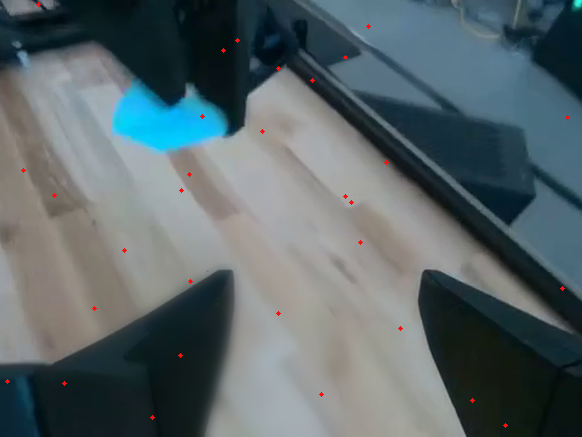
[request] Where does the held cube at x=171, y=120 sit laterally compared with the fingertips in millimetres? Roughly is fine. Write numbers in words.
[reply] left: fifty-eight millimetres
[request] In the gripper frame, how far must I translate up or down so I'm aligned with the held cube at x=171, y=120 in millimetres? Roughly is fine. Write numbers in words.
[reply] up: thirty-nine millimetres
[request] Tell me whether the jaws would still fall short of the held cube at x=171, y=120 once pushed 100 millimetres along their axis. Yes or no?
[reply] no
